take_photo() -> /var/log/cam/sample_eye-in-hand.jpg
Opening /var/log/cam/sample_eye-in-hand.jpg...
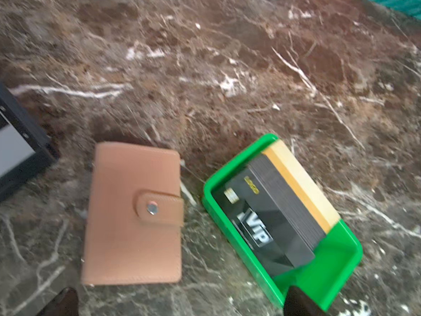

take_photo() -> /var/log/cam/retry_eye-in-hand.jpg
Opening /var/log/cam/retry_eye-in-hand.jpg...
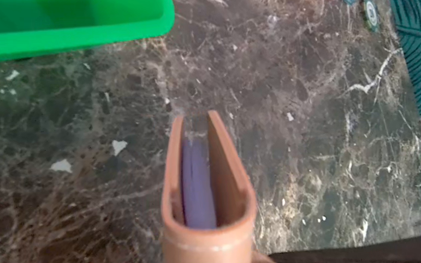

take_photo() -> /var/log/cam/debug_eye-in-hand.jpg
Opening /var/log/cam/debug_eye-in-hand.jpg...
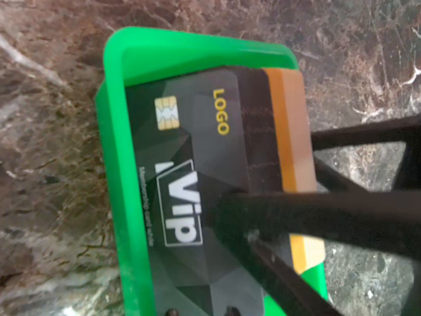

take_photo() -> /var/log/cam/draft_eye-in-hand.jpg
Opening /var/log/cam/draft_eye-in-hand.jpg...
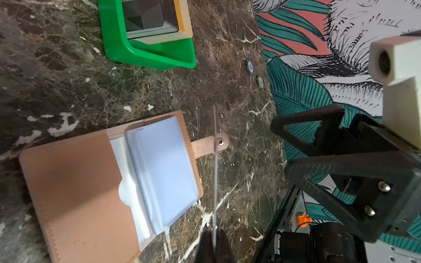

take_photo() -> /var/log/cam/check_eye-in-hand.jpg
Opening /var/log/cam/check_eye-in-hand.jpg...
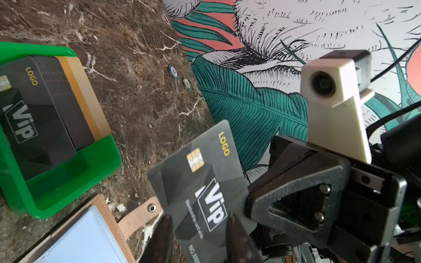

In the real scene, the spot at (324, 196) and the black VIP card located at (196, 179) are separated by 106 millimetres, point to point.
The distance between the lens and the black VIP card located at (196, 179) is 126 millimetres.
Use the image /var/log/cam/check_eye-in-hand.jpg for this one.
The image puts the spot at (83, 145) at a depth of 192 millimetres.
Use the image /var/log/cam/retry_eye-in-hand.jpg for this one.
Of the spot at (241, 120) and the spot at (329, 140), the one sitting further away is the spot at (329, 140).
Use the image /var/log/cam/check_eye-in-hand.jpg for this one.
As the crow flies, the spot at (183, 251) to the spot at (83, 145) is 128 millimetres.
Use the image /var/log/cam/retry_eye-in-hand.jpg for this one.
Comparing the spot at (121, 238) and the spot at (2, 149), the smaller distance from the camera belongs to the spot at (2, 149).
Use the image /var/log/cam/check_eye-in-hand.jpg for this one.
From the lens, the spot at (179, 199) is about 123 millimetres away.
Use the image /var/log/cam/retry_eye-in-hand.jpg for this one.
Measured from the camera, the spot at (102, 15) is 169 millimetres away.
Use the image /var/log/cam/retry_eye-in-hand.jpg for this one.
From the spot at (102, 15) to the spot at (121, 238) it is 94 millimetres.
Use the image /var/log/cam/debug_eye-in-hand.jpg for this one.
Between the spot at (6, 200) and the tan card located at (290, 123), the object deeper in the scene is the tan card located at (290, 123).
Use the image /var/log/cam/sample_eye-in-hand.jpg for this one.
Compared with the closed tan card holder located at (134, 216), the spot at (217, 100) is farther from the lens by 92 millimetres.
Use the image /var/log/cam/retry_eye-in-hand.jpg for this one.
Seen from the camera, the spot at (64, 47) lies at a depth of 115 millimetres.
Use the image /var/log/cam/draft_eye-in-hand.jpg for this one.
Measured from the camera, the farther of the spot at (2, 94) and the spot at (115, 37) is the spot at (115, 37).
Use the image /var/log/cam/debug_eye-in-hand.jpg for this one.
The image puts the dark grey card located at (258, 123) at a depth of 119 millimetres.
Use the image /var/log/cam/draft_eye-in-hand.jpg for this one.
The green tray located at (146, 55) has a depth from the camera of 179 millimetres.
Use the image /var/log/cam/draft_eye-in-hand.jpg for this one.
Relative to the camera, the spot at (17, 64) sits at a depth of 139 millimetres.
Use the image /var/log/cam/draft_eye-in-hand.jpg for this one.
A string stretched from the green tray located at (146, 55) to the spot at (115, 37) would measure 26 millimetres.
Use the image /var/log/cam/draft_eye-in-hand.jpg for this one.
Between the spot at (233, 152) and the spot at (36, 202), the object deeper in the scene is the spot at (233, 152).
